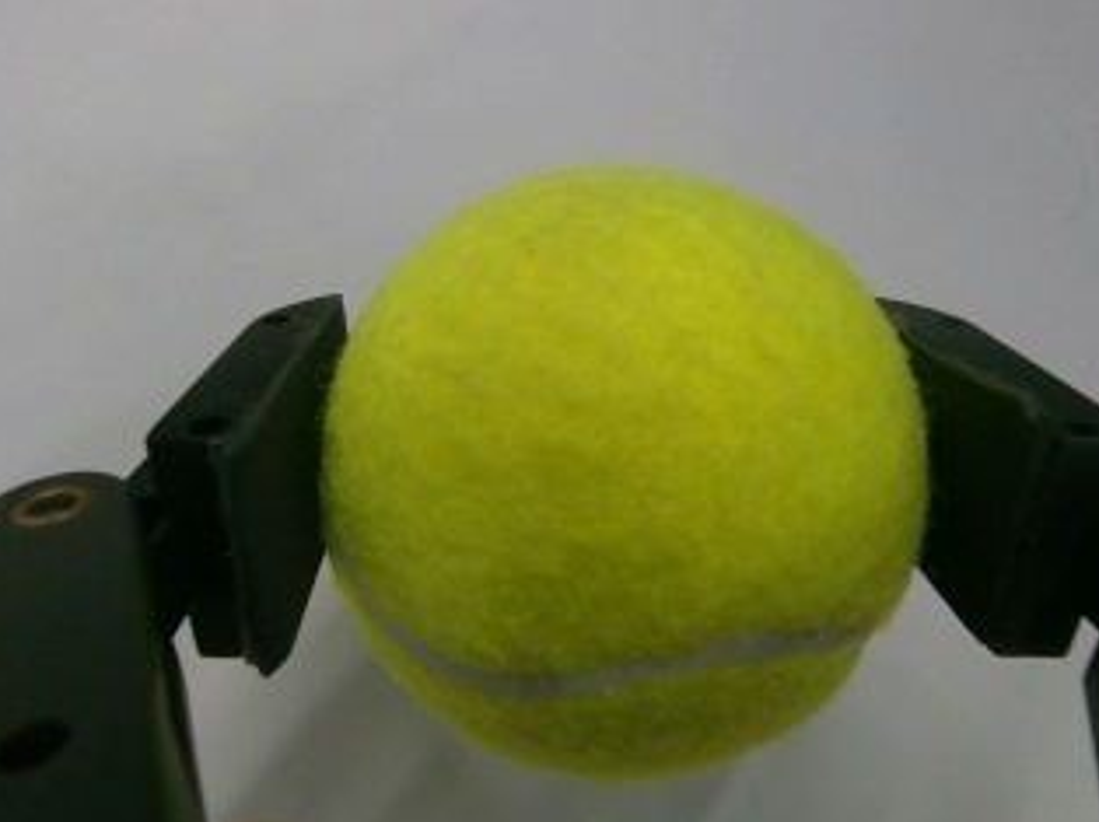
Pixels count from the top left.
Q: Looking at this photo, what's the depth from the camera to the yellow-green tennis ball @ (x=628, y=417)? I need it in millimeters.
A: Measured from the camera, the yellow-green tennis ball @ (x=628, y=417) is 71 mm away.
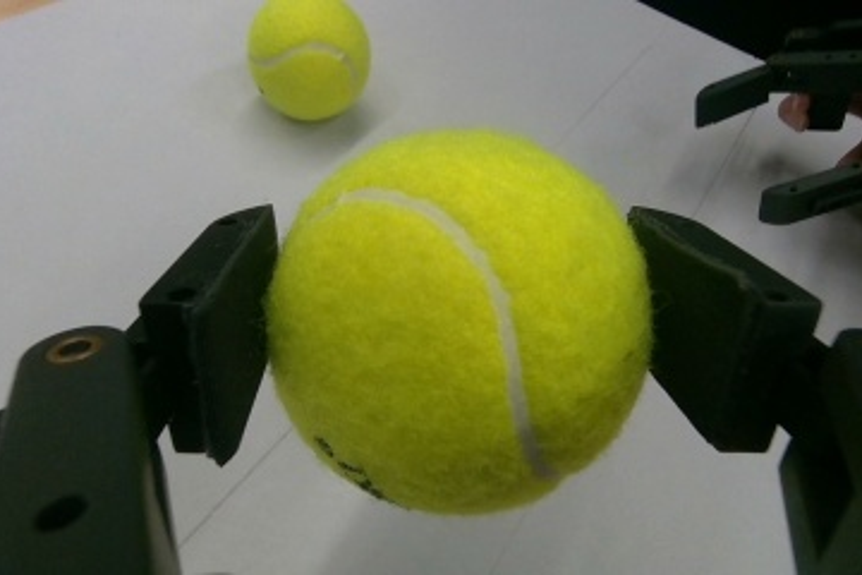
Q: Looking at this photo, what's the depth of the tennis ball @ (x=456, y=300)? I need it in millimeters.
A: Measured from the camera, the tennis ball @ (x=456, y=300) is 76 mm away.
